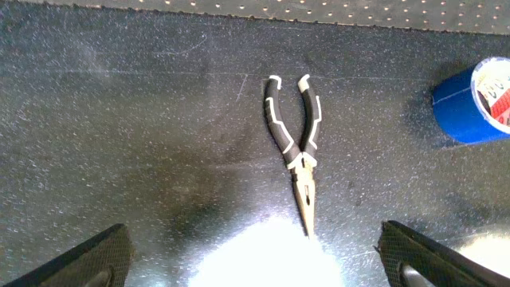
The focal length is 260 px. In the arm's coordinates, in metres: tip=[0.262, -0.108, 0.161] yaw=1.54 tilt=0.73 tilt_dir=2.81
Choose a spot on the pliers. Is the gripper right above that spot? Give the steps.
Pliers: pixel (298, 155)
Where the gripper would land: (217, 216)
Error right in the picture ≈ 0.074 m
Error up in the picture ≈ 0.060 m
Picture right, in the arm's axes = (cos(yaw), sin(yaw)) = (cos(1.54), sin(1.54)) = (0.031, 1.000)
Picture up, in the arm's axes = (-sin(yaw), cos(yaw)) = (-1.000, 0.031)
Move = error right · picture right + error up · picture up = 0.074 · (0.031, 1.000) + 0.060 · (-1.000, 0.031) = (-0.058, 0.076) m
Goal = tip + move = (0.262, -0.108) + (-0.058, 0.076) = (0.204, -0.032) m
Distance to move = √((-0.058)² + 0.076²) = 0.096 m
Lined up (within 0.02 m)? 0.096 ≥ 0.02, so no
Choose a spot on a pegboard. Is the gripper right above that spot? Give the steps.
Pegboard: pixel (479, 16)
Where the gripper would land: (217, 216)
Error right in the picture ≈ 0.301 m
Error up in the picture ≈ 0.242 m
Picture right, in the arm's axes = (cos(yaw), sin(yaw)) = (cos(1.54), sin(1.54)) = (0.031, 1.000)
Picture up, in the arm's axes = (-sin(yaw), cos(yaw)) = (-1.000, 0.031)
Move = error right · picture right + error up · picture up = 0.301 · (0.031, 1.000) + 0.242 · (-1.000, 0.031) = (-0.233, 0.309) m
Goal = tip + move = (0.262, -0.108) + (-0.233, 0.309) = (0.029, 0.201) m
Distance to move = √((-0.233)² + 0.309²) = 0.387 m
Lined up (within 0.02 m)? 0.387 ≥ 0.02, so no
